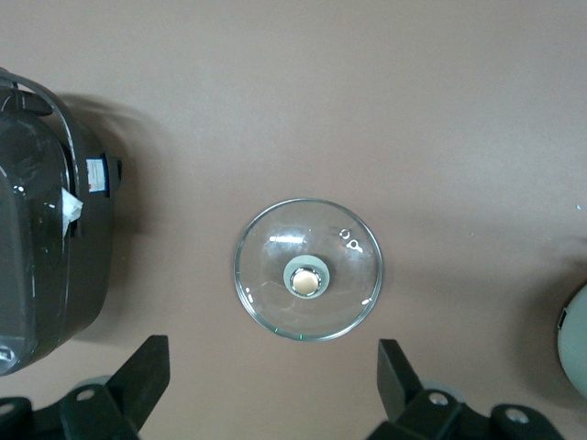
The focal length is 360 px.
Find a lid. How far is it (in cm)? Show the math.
Pixel: (308, 260)
Edges: (235, 269), (382, 269)
Size in pixels = 382 - 235 = 147 px
Actual size ≈ 23.8 cm
Depth = focal length × actual size / size in pixels = 360 × 23.8 / 147 = 58.3 cm
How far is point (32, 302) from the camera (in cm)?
42.5
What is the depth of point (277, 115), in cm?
54.6
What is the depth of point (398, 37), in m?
0.517
